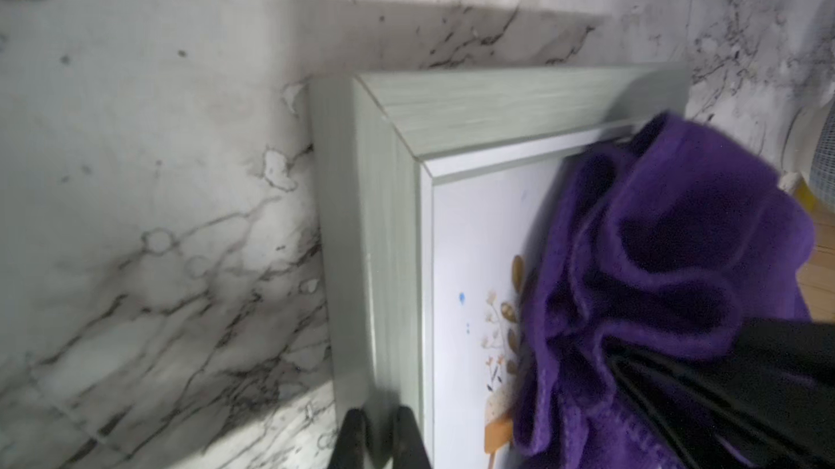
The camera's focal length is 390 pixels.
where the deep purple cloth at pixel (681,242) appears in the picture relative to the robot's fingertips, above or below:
above
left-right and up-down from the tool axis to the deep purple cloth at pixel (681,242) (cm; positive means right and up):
(9, 3)
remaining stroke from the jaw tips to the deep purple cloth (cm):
3
